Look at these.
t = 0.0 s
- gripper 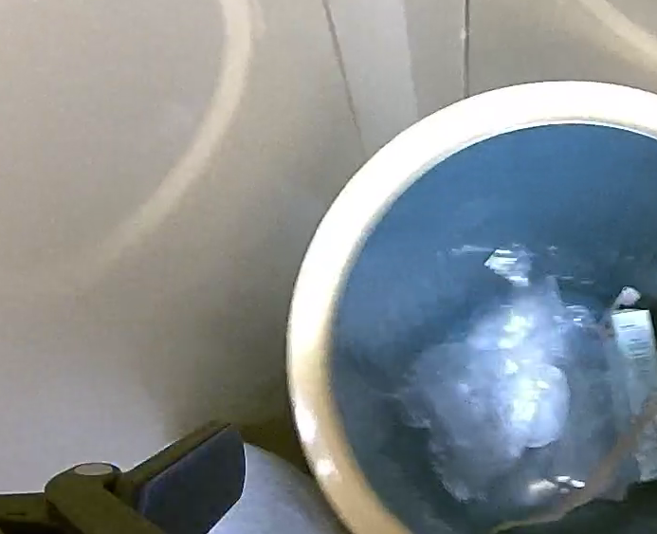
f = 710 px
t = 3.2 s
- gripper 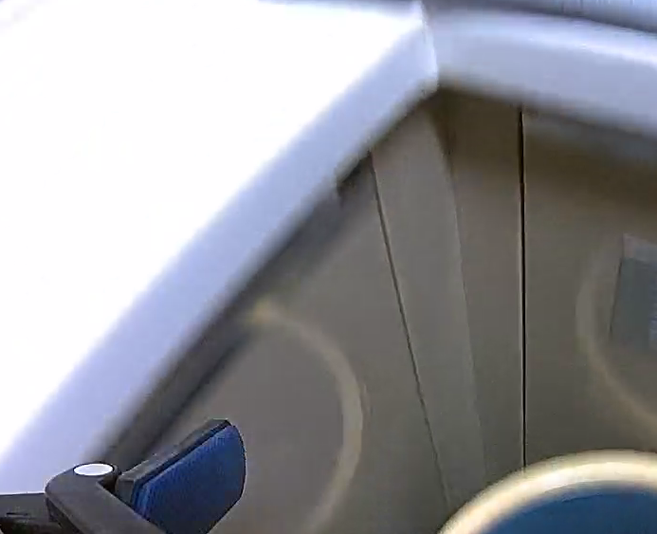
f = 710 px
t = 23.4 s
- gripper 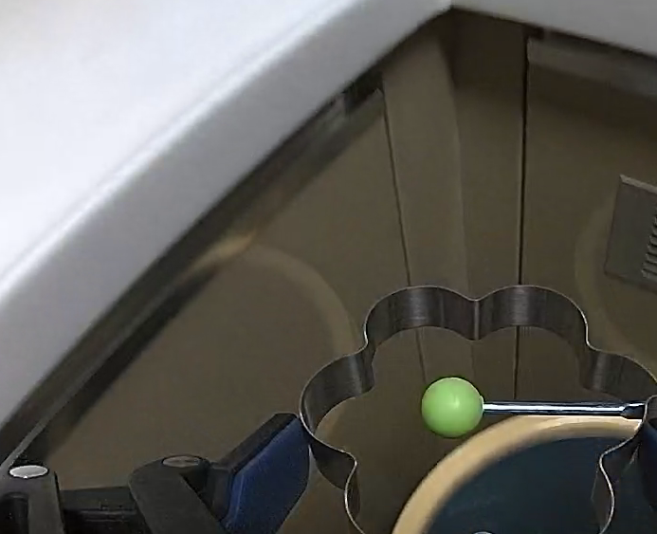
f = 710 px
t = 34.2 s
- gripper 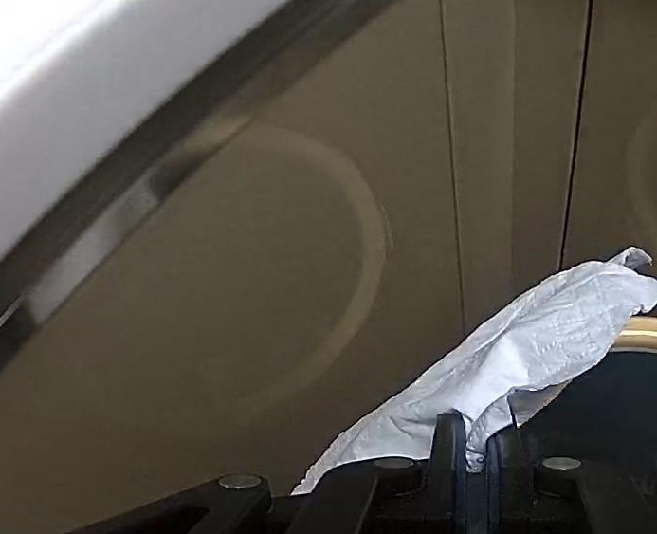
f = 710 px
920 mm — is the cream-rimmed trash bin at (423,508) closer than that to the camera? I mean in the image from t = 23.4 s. yep
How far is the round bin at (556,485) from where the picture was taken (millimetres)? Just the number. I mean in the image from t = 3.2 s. 486
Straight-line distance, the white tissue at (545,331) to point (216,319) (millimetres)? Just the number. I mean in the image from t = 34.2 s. 164
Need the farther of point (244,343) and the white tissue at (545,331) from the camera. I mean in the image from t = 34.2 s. point (244,343)
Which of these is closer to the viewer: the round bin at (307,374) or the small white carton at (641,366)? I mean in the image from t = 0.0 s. round bin
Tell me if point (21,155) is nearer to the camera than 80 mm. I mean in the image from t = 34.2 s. nope
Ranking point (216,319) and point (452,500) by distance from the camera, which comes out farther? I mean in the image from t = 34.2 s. point (216,319)
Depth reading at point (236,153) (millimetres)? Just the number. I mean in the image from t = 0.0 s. 336
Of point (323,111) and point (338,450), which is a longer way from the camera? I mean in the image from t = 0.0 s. point (323,111)
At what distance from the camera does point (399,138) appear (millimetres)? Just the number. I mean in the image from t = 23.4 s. 387
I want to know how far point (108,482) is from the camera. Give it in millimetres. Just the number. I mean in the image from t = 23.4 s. 281
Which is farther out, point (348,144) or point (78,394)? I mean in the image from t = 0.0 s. point (348,144)
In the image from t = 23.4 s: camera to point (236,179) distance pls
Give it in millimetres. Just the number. 274
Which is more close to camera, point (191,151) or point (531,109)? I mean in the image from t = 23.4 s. point (191,151)
